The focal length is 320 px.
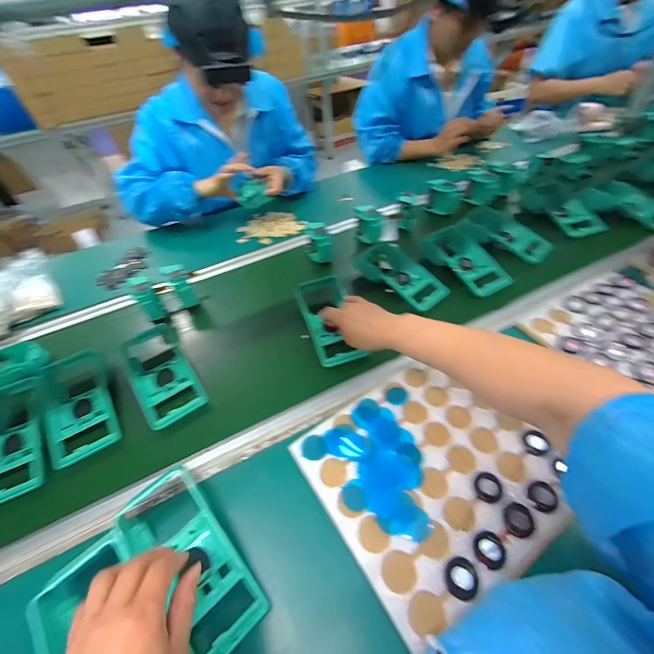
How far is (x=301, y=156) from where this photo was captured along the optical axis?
1.000 metres

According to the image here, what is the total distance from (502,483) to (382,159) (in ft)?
3.665

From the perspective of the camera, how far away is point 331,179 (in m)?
1.277

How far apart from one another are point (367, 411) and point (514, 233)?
1.939ft

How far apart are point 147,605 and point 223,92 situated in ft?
3.318

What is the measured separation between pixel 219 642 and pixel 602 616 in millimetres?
312

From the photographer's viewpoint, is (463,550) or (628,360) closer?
(463,550)

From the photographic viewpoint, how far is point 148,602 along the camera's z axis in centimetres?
20.9

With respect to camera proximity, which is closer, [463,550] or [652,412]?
[652,412]

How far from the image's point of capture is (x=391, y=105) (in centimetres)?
109.4

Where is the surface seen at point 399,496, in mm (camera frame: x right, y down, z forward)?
(85, 198, 372)

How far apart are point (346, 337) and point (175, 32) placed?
2.466ft

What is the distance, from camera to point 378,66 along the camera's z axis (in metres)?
1.050

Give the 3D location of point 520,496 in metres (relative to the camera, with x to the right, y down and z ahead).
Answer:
(0.220, 0.193, 0.363)

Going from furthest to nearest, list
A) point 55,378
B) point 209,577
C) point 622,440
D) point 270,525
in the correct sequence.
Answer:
point 55,378 → point 270,525 → point 209,577 → point 622,440

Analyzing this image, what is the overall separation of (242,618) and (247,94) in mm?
1040

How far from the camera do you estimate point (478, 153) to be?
1152 mm

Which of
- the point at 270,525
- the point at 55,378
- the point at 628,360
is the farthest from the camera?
the point at 55,378

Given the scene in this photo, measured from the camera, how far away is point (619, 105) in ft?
3.519

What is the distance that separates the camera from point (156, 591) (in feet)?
0.717

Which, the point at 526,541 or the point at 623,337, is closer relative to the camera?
the point at 526,541

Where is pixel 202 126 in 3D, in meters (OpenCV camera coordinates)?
(-0.340, -0.551, 0.874)

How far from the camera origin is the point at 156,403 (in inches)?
19.25
